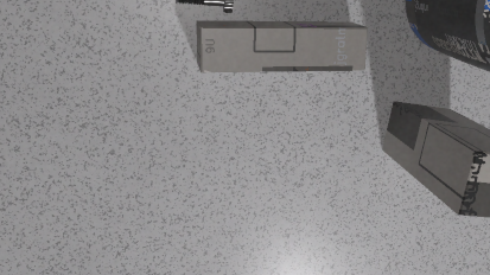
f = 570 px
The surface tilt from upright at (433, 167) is 0°.
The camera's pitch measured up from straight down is 19°.
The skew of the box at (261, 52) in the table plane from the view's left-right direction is 0°.
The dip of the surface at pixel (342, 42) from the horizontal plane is 0°.
